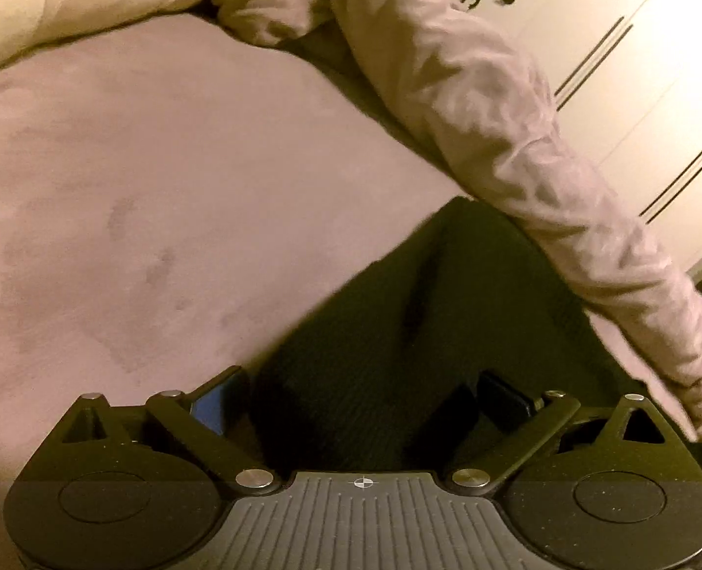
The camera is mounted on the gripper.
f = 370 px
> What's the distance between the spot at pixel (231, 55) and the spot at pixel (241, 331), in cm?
35.4 cm.
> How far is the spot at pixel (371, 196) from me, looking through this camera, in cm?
30.1 cm.
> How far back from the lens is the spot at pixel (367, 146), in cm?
36.3 cm.
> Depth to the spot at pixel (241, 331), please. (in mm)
163 mm.
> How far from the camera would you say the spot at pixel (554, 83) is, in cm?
152.6 cm.
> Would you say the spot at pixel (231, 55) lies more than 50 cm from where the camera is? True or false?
False.
